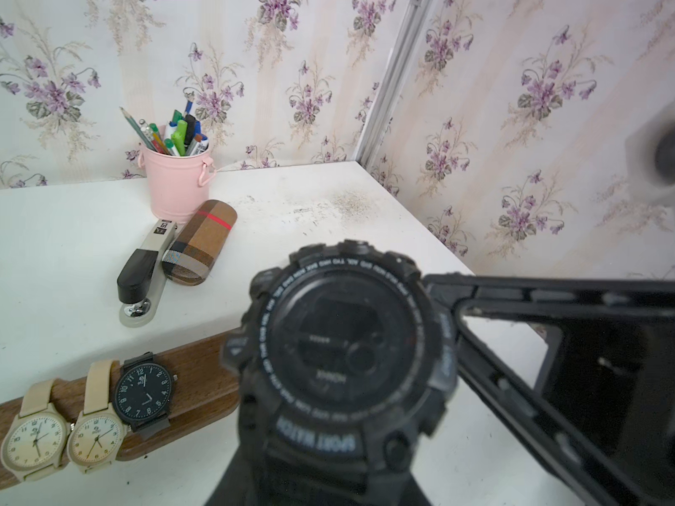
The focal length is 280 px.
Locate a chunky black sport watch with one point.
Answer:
(352, 350)

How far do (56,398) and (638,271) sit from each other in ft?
2.442

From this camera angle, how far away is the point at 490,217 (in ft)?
2.101

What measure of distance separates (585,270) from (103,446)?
70.1cm

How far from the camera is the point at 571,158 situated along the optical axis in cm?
52.0

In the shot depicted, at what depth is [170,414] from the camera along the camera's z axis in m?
0.213

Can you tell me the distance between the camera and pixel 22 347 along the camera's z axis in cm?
27.2

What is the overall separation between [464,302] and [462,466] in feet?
1.139

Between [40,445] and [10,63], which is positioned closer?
[40,445]

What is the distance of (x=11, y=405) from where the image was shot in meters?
0.178

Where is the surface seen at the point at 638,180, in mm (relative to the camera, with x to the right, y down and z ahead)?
(458, -104, 467)

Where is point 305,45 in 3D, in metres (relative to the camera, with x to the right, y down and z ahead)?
(-0.066, -0.394, 0.567)

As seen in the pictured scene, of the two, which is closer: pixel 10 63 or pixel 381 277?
pixel 381 277

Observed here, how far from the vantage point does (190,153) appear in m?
0.402

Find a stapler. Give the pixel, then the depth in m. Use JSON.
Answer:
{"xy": [142, 275], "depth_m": 0.305}

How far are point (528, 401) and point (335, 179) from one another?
2.137ft

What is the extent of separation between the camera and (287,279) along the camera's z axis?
0.072 meters

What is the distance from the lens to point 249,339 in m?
0.063

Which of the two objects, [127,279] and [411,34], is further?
[411,34]
